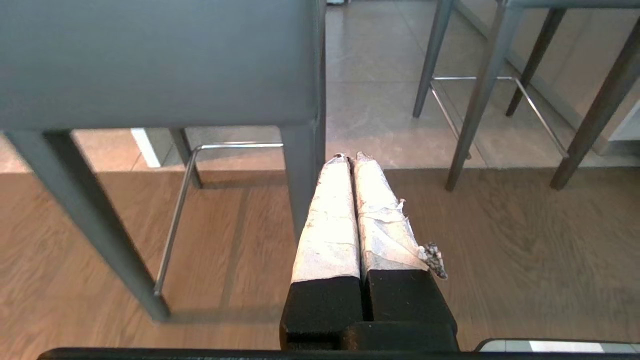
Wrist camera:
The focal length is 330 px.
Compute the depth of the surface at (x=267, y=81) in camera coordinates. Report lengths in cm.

about 32.3 cm

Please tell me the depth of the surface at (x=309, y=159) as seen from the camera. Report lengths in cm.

about 40.8 cm

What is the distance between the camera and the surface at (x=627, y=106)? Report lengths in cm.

about 98.5 cm

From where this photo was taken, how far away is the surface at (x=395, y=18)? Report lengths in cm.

about 216.7 cm

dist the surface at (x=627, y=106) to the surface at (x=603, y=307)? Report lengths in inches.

about 25.0 in

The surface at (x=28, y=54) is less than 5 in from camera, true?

no

